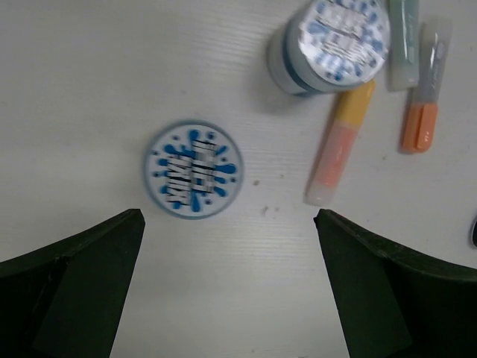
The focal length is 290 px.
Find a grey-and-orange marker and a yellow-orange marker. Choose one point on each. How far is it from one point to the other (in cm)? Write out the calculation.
Grey-and-orange marker: pixel (425, 86), depth ≈ 26.5 cm
Yellow-orange marker: pixel (337, 142), depth ≈ 25.8 cm
Offset in the image plane ≈ 9.9 cm
Depth offset = 26.5 - 25.8 = 0.7 cm
Total distance = sqrt(offset in the image plane^2 + depth offset^2) = sqrt(9.9^2 + 0.7^2) = 9.9 cm
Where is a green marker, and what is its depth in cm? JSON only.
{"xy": [403, 41], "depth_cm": 25.6}
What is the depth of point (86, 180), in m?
0.24
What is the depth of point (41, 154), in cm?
22.8
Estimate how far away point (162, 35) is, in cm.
22.6
